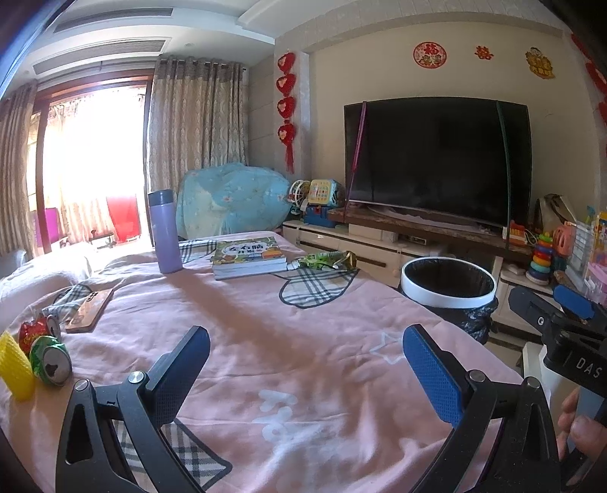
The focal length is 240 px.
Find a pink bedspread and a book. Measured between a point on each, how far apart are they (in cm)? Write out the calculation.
Pink bedspread: pixel (310, 399), depth ≈ 18.8 cm
Book: pixel (258, 255), depth ≈ 48.9 cm
Difference across the image ≈ 17.3 cm
Depth difference = 48.9 - 18.8 = 30.1 cm
Distance = sqrt(difference across the image^2 + depth difference^2) = sqrt(17.3^2 + 30.1^2) = 34.7 cm
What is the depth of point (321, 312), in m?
0.329
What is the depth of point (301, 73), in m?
1.488
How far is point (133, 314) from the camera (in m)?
0.303
